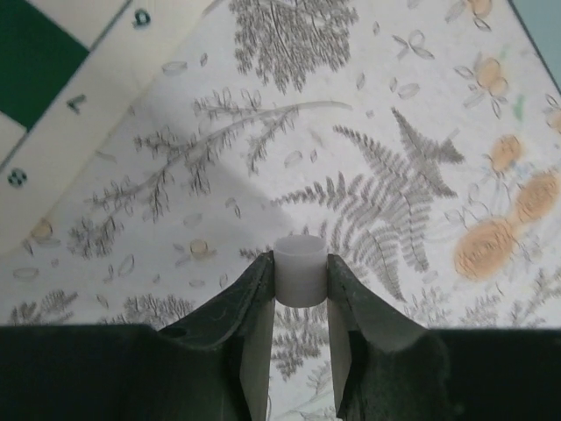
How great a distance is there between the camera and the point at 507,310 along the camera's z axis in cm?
23.4

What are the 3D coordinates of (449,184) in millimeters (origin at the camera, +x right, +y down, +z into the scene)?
(87, -13, 188)

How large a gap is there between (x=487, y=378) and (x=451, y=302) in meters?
0.215

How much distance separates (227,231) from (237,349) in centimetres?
10.8

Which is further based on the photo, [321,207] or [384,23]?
[321,207]

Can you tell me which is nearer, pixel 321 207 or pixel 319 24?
pixel 319 24

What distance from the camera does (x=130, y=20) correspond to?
0.442 feet

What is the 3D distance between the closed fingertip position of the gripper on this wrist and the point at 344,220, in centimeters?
4.5

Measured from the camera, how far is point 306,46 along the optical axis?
14.9 centimetres

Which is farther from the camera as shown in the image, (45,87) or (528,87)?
(528,87)

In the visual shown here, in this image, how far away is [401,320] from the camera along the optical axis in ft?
0.263

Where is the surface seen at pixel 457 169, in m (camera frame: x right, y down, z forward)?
(0.090, -0.021, 0.185)

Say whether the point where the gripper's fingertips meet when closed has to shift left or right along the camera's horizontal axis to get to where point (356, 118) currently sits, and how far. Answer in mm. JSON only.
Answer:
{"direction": "right", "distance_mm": 25}

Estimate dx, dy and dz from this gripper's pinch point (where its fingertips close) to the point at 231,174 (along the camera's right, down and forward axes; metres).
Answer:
(-0.029, -0.036, 0.015)

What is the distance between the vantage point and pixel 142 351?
39 millimetres

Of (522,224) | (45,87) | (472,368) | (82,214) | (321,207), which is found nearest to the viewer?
(472,368)

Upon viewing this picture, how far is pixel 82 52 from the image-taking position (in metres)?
0.136

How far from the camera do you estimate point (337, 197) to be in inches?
7.01

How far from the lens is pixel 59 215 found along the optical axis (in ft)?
0.514

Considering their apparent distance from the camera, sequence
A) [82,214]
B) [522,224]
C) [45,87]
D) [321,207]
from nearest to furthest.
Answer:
[45,87]
[82,214]
[321,207]
[522,224]

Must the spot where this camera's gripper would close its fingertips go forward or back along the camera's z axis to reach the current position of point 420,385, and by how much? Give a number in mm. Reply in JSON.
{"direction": "back", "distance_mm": 109}

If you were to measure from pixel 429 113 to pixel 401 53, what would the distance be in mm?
31

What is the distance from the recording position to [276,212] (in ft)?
0.574

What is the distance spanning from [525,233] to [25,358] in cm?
24.4

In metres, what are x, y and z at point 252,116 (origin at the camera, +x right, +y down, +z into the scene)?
(-0.011, -0.039, 0.156)

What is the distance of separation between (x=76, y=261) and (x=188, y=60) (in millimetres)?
96
